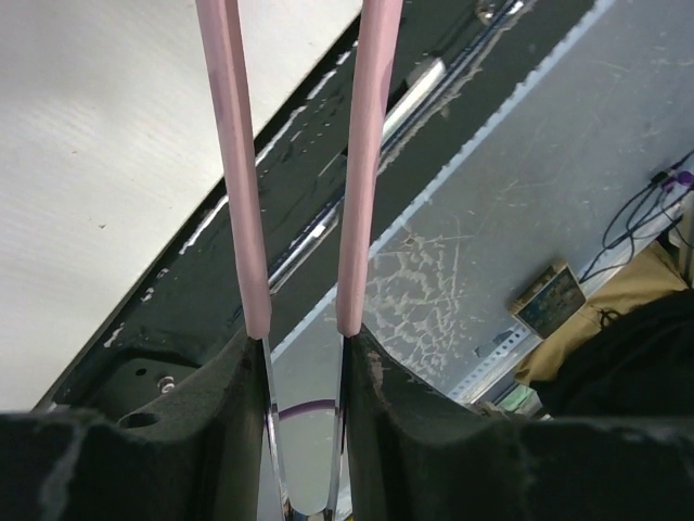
Question: What distance is there between the surface at [432, 364] and the surface at [270, 45]? I need it in centimeters. Format: JSON
Answer: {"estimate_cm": 39.5}

Question: The surface at [270, 45] — depth? I need it in centimeters. Format: JSON
Answer: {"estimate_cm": 19.3}

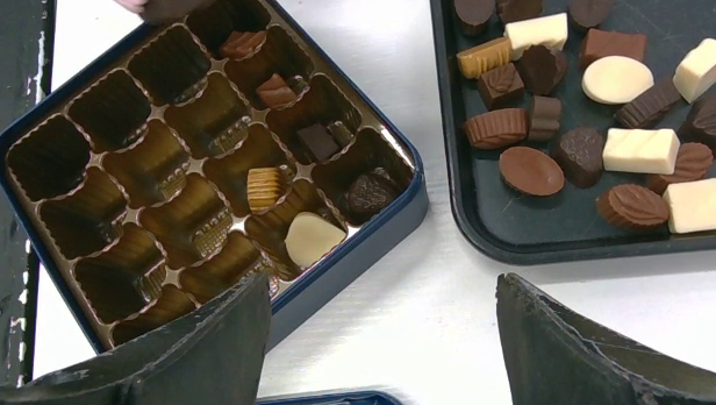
Question: What distance is there between the surface at [343, 276] and the surface at [83, 13]? I need it in centimeters. Format: JSON
Answer: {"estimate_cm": 29.3}

Question: The surface at [654, 109] — depth? I need it in centimeters. Format: JSON
Answer: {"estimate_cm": 27.1}

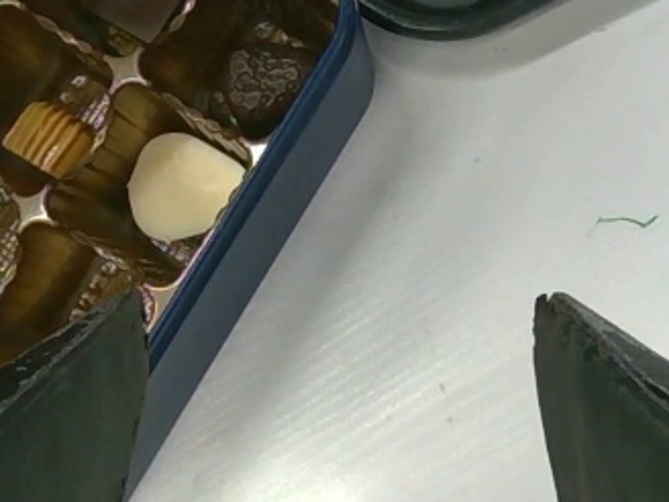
Question: What distance is there between the surface at [123, 103] and the surface at [517, 105]? I need it in centimeters. Format: JSON
Answer: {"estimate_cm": 11.5}

Question: The surface at [33, 252] — depth? I need it in centimeters. Format: JSON
Answer: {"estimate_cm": 23.4}

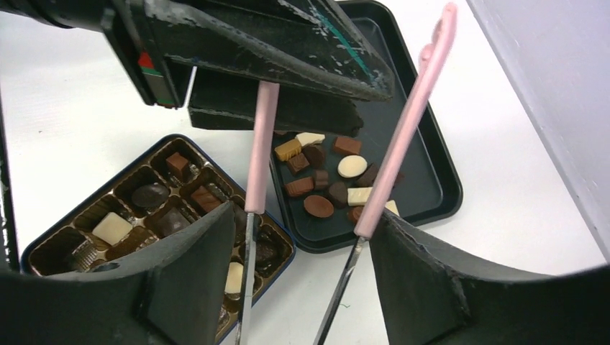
Question: What distance is there between the surface at [90, 246] and the surface at [365, 259]? I need it in centimeters. Format: JSON
Answer: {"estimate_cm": 30.2}

Question: The surface at [334, 46] — depth? I need it in centimeters. Format: JSON
Answer: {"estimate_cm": 10.8}

